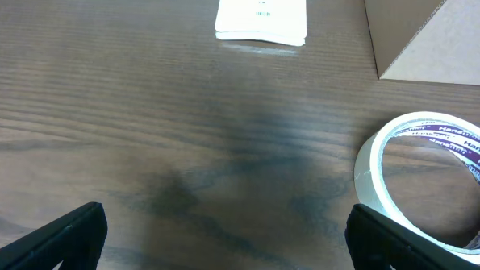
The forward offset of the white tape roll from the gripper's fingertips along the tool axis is 8.5 cm.
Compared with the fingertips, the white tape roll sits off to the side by 14.5 cm right.
